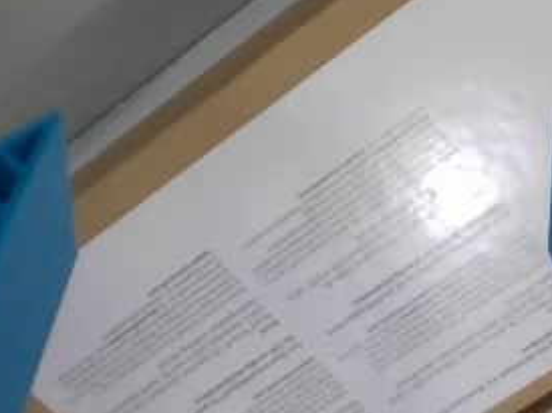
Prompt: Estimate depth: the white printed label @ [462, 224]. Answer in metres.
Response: roughly 0.373 metres

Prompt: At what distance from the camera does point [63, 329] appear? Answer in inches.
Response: roughly 15.5 inches

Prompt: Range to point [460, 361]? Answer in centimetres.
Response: roughly 39.6 centimetres

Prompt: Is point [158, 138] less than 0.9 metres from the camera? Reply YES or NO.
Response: YES

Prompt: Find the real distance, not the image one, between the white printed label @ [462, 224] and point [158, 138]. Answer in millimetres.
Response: roughly 96 millimetres

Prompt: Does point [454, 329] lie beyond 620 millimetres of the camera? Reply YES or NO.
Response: NO

